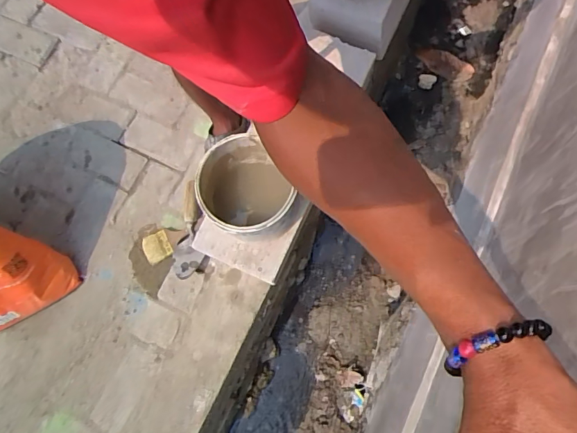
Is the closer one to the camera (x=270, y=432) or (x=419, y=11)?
(x=270, y=432)

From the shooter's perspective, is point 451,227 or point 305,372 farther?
point 305,372

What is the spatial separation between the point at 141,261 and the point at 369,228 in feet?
2.841

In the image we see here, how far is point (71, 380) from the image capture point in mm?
955

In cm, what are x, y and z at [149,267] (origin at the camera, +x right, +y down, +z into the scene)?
(-33.3, 12.2, 103.6)

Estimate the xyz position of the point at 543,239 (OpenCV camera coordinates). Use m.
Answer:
(0.318, 0.028, 0.540)

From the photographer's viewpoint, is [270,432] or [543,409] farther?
[270,432]

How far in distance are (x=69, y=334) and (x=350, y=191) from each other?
896 mm

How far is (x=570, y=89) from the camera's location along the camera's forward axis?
65.9cm

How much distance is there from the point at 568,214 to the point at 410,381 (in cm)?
38.0

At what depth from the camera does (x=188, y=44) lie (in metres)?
0.249

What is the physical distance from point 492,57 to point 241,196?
1.128 meters

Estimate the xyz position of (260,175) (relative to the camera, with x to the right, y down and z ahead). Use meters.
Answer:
(-0.055, -0.082, 0.855)

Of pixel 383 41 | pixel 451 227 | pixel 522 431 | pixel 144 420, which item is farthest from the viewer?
pixel 383 41

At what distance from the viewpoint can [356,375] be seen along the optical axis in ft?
4.019

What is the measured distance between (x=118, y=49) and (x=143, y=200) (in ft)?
1.464

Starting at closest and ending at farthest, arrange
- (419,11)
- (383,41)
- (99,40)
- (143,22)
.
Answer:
(143,22) < (383,41) < (99,40) < (419,11)

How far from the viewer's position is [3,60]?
114.2 centimetres

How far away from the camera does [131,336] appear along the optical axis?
3.225 ft

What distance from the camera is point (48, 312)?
0.998 meters

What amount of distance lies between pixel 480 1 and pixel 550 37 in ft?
2.672

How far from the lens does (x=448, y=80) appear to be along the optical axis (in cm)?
147.0

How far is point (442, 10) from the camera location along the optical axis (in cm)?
154.0
